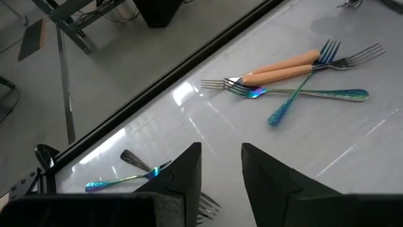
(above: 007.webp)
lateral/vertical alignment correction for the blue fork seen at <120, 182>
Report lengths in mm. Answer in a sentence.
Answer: The sideways and vertical offset from the gripper's axis to the blue fork seen at <120, 182> is 145mm left and 159mm down.
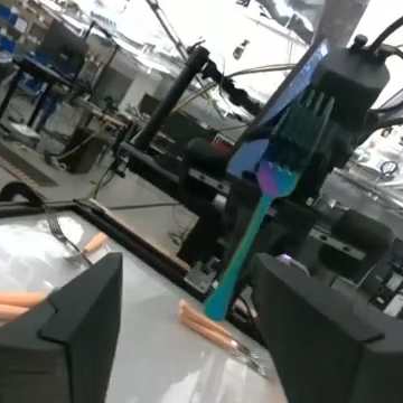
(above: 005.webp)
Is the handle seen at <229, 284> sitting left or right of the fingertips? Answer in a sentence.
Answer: In this image, the handle seen at <229, 284> sits on the gripper's right.
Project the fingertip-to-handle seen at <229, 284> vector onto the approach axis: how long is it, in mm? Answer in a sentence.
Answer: Along where the gripper points, the separation between its tips and the handle seen at <229, 284> is 134mm.
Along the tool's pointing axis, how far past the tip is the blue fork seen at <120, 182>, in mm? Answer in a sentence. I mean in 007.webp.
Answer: The along-axis distance from the fingertips to the blue fork seen at <120, 182> works out to 177mm.
